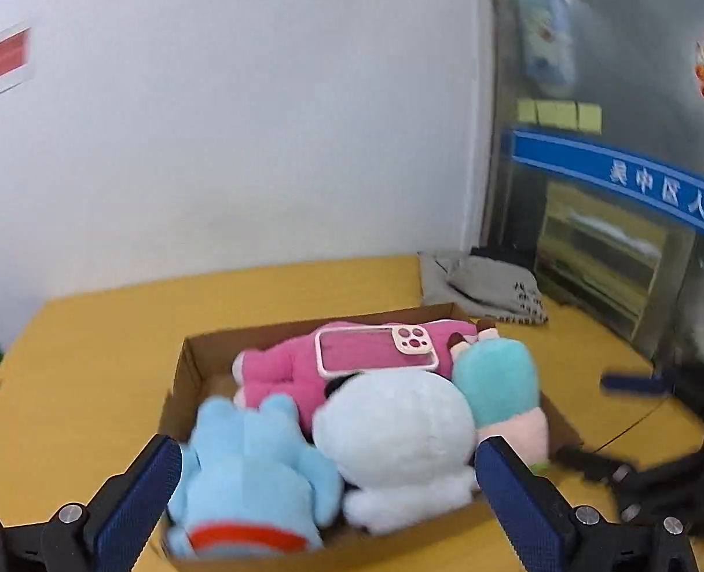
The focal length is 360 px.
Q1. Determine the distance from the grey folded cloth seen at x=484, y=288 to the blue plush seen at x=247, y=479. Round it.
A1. My estimate is 68 cm.

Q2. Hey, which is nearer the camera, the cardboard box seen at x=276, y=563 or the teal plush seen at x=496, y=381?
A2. It's the cardboard box.

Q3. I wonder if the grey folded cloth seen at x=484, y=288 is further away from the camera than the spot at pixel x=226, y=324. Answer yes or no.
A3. Yes.

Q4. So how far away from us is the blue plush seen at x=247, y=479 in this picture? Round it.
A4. Maybe 25 cm.

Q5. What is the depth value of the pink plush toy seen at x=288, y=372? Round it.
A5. Looks like 45 cm.

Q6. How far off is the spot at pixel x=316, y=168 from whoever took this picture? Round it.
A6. 91 cm.

